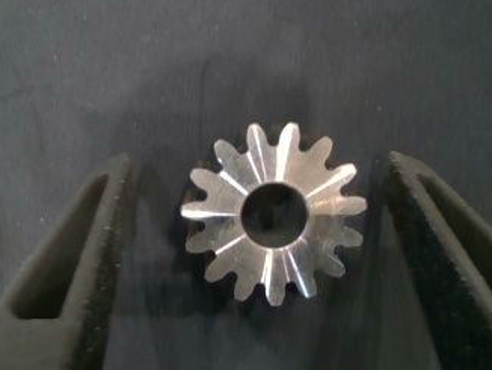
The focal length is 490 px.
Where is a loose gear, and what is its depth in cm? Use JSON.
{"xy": [270, 213], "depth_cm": 12.3}
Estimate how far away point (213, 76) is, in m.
0.13
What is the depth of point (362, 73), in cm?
13.1
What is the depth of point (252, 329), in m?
0.14
